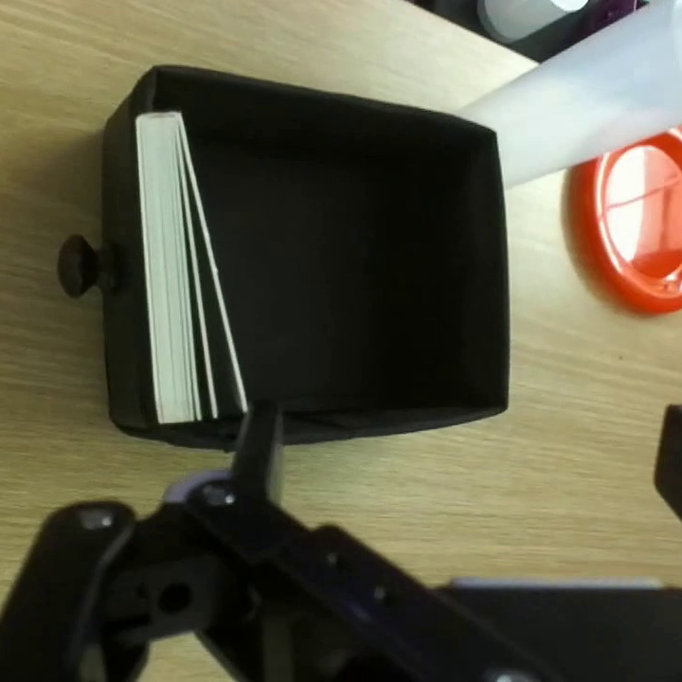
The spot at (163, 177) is 4 inches above the table.
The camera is 12 inches above the table.
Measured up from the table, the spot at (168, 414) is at 4 inches.
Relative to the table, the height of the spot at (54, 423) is 0 inches.
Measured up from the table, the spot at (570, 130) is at 3 inches.
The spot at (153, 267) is 4 inches above the table.
